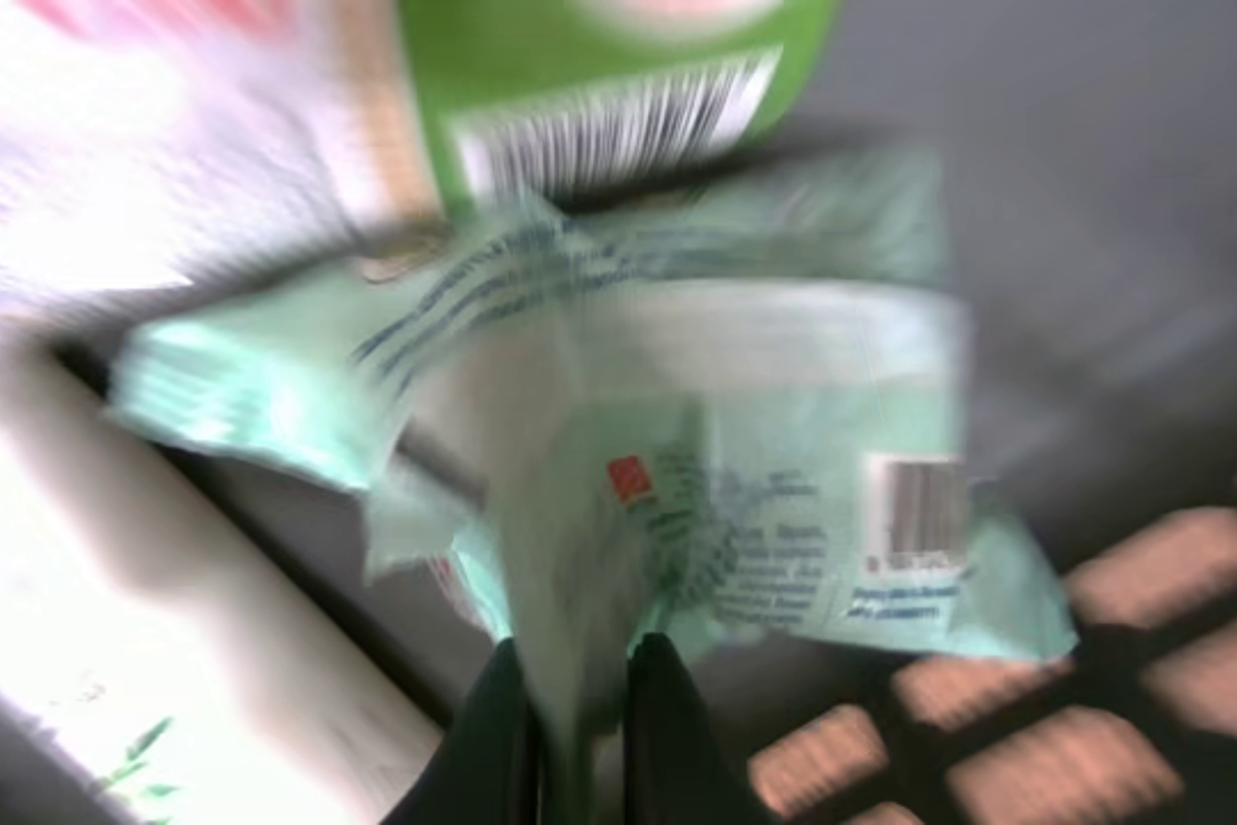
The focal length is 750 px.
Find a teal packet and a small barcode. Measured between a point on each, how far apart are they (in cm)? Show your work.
Teal packet: pixel (672, 365), depth ~ 13.3 cm
Small barcode: pixel (580, 138), depth ~ 12.0 cm
Offset in the image plane ~ 4.0 cm
Depth offset = 13.3 - 12.0 = 1.3 cm
Straight-line distance = sqrt(offset in the image plane**2 + depth offset**2) = sqrt(4.0**2 + 1.3**2) = 4.2 cm
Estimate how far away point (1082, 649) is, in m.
0.127
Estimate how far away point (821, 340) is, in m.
0.130
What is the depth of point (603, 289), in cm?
13.0
